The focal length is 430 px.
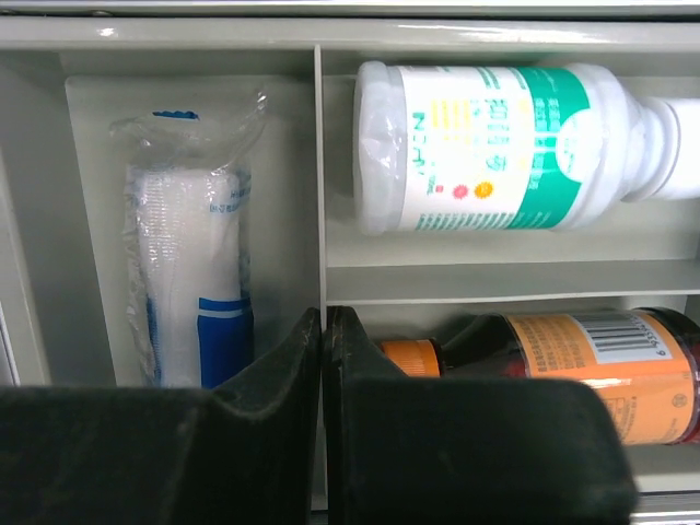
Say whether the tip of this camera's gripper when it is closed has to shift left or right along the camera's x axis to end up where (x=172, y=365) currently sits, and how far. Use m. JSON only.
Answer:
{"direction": "left", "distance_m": 0.045}

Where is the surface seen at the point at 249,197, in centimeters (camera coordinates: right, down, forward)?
(-3.3, -2.3, 14.3)

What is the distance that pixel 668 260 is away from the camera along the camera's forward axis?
0.162m

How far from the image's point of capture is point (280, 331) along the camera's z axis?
161 mm

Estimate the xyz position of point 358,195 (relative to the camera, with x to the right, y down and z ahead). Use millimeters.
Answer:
(2, -18, 111)

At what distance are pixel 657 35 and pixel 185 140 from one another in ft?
0.419

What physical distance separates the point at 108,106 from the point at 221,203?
0.050m

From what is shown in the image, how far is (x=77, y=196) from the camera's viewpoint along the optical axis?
134 millimetres

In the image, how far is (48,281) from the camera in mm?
123

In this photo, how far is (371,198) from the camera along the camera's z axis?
108mm

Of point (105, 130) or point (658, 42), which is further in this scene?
point (105, 130)

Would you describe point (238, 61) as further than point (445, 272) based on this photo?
No

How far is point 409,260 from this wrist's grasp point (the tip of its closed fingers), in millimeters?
35

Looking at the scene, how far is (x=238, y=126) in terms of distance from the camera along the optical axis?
12.6 centimetres

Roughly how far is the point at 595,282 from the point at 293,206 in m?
0.105

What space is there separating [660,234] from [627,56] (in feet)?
0.246

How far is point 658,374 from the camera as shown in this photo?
0.128 meters

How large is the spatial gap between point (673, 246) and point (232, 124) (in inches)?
6.48

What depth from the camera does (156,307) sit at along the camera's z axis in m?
0.122

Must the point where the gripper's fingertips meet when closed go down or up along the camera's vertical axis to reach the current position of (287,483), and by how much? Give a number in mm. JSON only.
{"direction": "down", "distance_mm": 18}

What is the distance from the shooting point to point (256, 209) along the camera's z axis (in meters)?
0.144

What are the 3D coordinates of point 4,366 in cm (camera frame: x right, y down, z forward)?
(-9.5, 2.8, 11.7)

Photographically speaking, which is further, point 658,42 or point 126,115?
point 126,115

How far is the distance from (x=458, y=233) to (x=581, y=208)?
4.5 centimetres

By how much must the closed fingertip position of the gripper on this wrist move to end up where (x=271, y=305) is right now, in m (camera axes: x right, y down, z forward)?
(-0.021, -0.003, 0.007)
